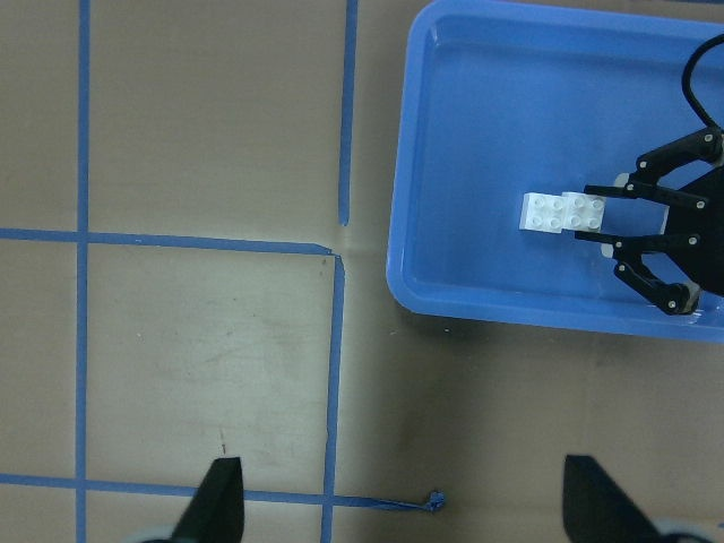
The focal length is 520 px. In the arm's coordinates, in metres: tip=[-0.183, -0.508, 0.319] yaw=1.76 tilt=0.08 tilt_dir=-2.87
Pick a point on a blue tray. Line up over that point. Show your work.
Blue tray: pixel (528, 98)
Where the gripper would land: (383, 321)
Error right in the image ≈ 0.134 m
Error up in the image ≈ 0.199 m
Image right, in the arm's axes = (cos(yaw), sin(yaw)) = (cos(1.76), sin(1.76)) = (-0.188, 0.982)
Image up, in the arm's axes = (-sin(yaw), cos(yaw)) = (-0.982, -0.188)
Move = error right × image right + error up × image up = 0.134 × (-0.188, 0.982) + 0.199 × (-0.982, -0.188) = (-0.221, 0.094) m
Target = tip + move = (-0.183, -0.508) + (-0.221, 0.094) = (-0.404, -0.414) m
Distance to move = √((-0.221)² + 0.094²) = 0.240 m
Lined up before the move (within 0.02 m)? 0.240 ≥ 0.02, so no
